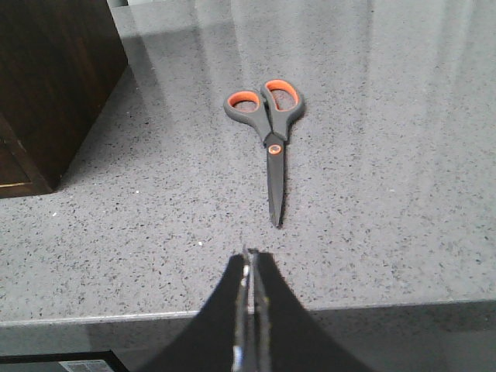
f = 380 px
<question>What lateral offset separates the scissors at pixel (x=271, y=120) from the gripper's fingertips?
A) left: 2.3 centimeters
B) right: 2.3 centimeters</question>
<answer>B)</answer>
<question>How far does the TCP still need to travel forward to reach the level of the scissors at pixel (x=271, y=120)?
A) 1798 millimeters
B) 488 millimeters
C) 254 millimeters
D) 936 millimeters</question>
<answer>C)</answer>
